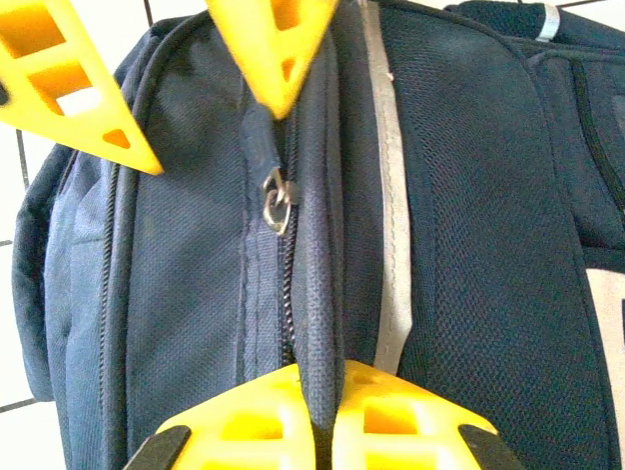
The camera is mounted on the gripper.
[INFO] sensor-to-point at [398, 27] distance: 6 in
[INFO] camera depth of the point at [354, 116]: 5 in
[INFO] greater camera distance (the point at [332, 68], the point at [404, 92]): The point at [404, 92]
[INFO] the point at [28, 455] distance from lens: 9 in
[INFO] nearer to lens (the point at [264, 20] / the point at [154, 87]): The point at [264, 20]
[INFO] spatial distance the point at [28, 455] to the point at [332, 68]: 11 in
[INFO] Euclidean the point at [154, 87]–the point at [398, 27]: 4 in
